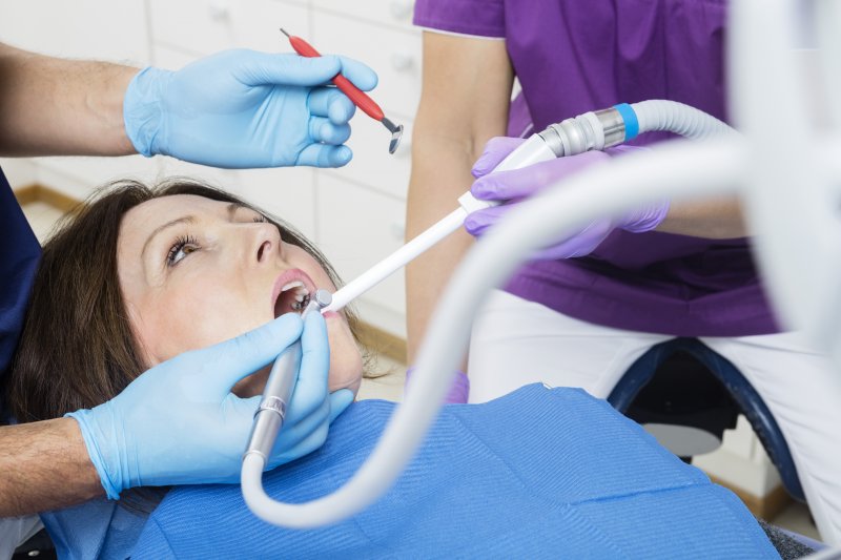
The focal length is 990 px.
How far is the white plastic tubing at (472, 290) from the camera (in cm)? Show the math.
Edge pixels: (266, 520), (711, 138)
True size ≈ 25.0 cm
Size in the image = √((711 - 266)² + (520 - 138)²) = 586 px
Depth = focal length · true size / size in the image = 990 · 25.0 / 586 = 42.2 cm
